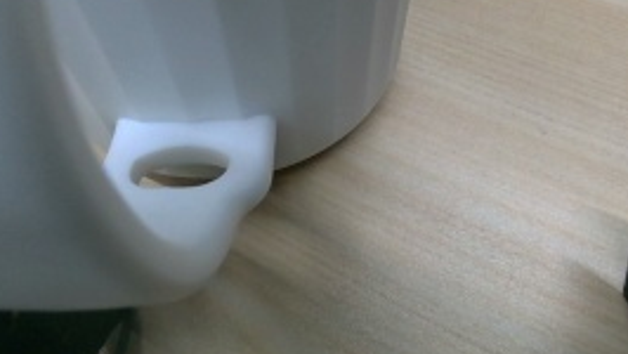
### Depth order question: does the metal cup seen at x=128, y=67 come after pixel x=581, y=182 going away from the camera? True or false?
false

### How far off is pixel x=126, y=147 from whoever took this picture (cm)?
Approximately 8.2cm.

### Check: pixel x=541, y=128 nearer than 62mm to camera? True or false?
false

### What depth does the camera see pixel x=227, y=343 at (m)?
Close to 0.091m.

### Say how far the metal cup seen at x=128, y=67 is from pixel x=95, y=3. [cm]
That's roughly 1.1cm.

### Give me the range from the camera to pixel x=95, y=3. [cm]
It's 6.6cm away.

